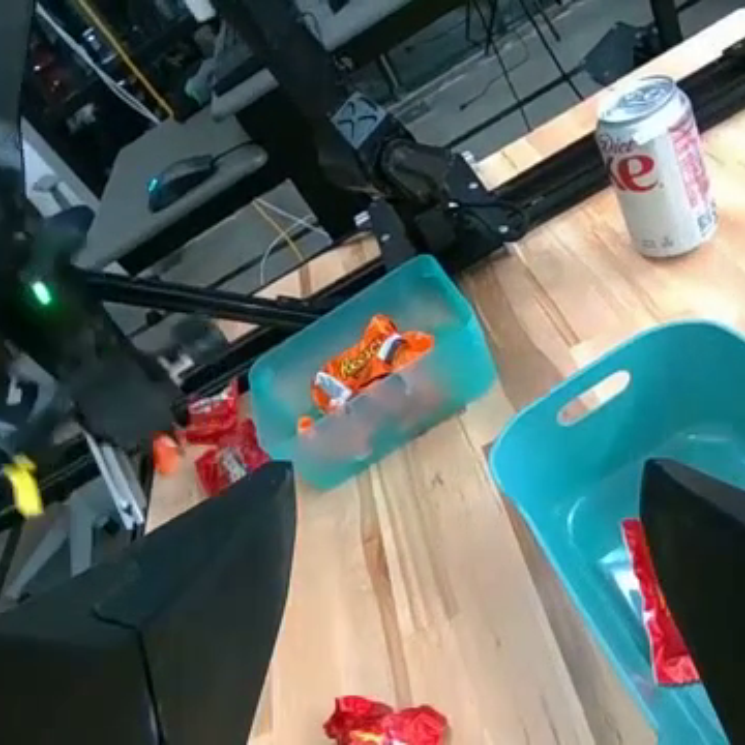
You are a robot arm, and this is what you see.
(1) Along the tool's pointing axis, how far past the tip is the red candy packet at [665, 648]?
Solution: 160 mm
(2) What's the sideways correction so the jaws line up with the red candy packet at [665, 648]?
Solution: 110 mm right
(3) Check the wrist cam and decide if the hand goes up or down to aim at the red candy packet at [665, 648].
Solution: down
